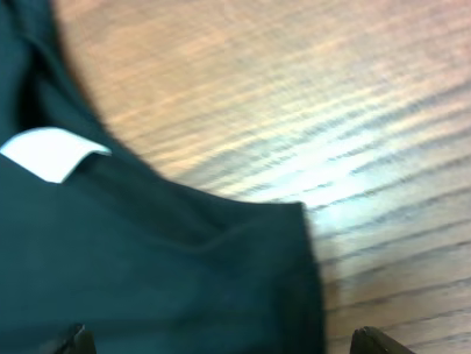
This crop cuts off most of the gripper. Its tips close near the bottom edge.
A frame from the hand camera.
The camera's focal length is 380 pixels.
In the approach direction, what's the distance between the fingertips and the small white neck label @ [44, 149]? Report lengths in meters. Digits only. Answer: 0.081
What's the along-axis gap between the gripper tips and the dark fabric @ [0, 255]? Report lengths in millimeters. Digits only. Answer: 91
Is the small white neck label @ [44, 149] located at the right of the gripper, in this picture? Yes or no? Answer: No
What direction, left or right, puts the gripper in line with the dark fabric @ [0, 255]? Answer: left
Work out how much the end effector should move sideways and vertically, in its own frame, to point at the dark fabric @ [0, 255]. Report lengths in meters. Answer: left: 0.112 / down: 0.030
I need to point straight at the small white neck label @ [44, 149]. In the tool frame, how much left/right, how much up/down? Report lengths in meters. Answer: left: 0.074 / up: 0.028
